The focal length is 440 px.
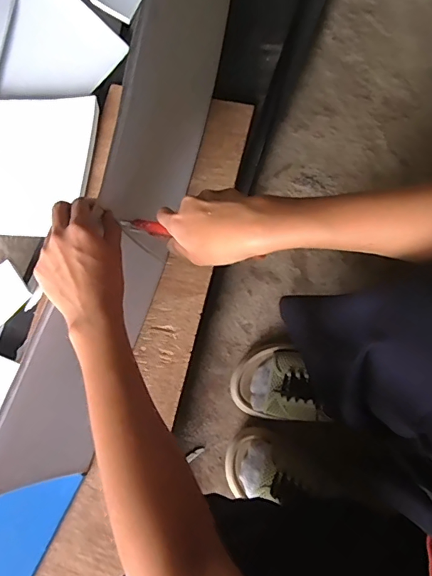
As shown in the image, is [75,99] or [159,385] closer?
[159,385]

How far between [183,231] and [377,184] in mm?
445

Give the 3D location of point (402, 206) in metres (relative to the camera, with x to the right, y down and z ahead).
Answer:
(0.123, -0.054, 0.289)

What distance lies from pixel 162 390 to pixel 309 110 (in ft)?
1.66

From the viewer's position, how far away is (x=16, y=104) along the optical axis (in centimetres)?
67.5

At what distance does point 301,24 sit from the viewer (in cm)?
69.1

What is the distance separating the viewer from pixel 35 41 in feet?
2.27

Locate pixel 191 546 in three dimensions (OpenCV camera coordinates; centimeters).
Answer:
(-1.5, 15.7, 27.0)

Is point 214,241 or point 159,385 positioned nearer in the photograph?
point 214,241

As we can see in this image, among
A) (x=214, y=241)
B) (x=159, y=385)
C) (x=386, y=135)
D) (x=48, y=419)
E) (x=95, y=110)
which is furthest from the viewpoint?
(x=386, y=135)

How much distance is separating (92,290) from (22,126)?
1.406 feet

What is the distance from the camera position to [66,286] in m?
0.38

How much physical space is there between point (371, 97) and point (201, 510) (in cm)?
68.1

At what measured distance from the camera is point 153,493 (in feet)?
0.94

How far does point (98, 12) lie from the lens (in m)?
0.68

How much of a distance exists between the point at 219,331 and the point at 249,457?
0.597 ft

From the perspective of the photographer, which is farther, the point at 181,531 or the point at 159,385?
the point at 159,385

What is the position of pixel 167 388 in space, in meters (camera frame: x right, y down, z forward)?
(-0.062, 0.130, 0.573)

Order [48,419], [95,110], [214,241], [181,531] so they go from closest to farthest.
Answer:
[181,531] → [214,241] → [48,419] → [95,110]

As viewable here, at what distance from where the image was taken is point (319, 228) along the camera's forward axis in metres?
0.31

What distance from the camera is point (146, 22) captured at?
0.48 meters

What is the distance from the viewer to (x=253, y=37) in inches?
25.95

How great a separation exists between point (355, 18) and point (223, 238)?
2.060 ft
